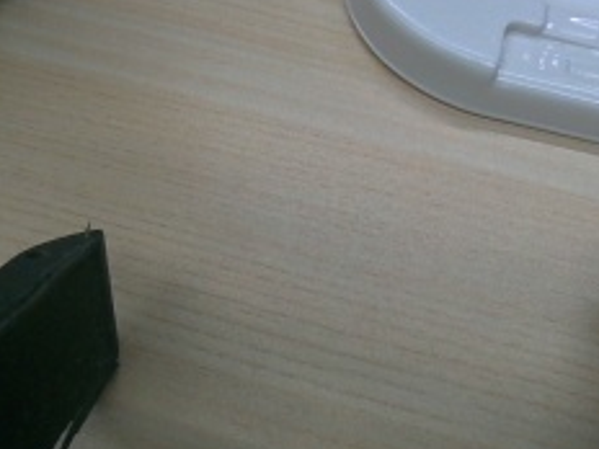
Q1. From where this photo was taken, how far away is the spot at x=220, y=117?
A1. 0.120 m.

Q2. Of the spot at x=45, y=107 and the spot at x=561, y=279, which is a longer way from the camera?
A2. The spot at x=45, y=107.

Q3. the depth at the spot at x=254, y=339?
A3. 0.099 m.

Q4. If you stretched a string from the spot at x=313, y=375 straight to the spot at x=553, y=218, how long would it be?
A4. 0.055 m.

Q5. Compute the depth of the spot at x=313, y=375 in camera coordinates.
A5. 0.095 m.

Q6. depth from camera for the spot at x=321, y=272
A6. 0.104 m.

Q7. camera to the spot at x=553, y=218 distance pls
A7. 0.106 m.

